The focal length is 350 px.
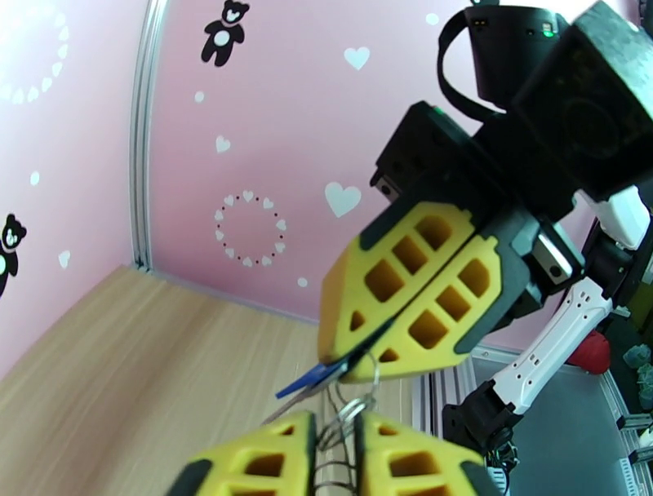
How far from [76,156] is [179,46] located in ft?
1.019

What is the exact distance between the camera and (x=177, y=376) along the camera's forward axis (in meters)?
0.486

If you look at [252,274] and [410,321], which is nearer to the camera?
[410,321]

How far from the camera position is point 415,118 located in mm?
119

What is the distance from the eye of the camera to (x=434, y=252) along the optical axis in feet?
0.336

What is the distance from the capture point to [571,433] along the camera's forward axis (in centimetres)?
48.3

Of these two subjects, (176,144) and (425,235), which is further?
(176,144)

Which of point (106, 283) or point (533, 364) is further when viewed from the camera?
point (106, 283)

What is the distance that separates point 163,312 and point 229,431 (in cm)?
30.0

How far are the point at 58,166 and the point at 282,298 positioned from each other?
1.864ft

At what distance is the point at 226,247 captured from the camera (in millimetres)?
734

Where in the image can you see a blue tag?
(309, 379)

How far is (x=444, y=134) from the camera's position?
11.4cm

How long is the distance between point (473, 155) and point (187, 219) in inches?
28.36

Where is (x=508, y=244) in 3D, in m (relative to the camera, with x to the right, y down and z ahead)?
(0.059, -0.004, 0.105)

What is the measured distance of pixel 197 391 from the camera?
0.472 meters

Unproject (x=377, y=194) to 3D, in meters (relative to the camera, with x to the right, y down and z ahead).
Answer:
(0.080, -0.115, 0.632)

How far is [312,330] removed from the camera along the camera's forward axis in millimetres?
661
